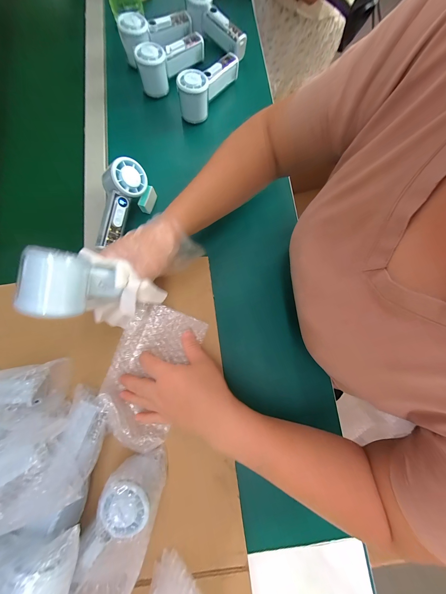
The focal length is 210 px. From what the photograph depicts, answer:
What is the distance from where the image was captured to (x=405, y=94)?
17.3 centimetres

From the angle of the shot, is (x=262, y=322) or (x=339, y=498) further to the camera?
(x=262, y=322)

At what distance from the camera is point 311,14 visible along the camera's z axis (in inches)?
22.81

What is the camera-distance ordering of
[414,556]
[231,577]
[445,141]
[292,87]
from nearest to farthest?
[445,141] → [414,556] → [231,577] → [292,87]

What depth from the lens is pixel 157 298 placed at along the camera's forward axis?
28.9 cm

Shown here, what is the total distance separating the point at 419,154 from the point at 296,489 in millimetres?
335

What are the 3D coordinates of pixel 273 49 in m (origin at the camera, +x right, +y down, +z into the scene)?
(0.149, -0.730, 0.629)

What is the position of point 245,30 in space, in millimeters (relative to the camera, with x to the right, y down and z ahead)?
(45, -534, 428)

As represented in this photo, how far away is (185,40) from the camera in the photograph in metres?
0.409

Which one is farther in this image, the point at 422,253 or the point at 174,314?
the point at 174,314

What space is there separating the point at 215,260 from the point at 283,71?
73.8cm

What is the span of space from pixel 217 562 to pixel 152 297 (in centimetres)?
35.9

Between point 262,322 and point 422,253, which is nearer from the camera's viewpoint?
point 422,253

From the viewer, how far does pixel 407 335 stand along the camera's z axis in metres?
0.171

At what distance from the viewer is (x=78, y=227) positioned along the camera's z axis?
1127mm

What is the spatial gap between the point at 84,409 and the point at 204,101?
0.546 metres

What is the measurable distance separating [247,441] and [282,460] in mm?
43

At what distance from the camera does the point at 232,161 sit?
0.970 feet

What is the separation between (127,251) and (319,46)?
0.872m

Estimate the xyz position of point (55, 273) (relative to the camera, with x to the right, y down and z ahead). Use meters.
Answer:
(-0.153, -0.022, 0.195)

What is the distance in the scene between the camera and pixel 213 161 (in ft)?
0.985

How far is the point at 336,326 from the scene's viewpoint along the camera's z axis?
0.725ft

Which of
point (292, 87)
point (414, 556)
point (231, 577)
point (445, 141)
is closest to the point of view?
point (445, 141)
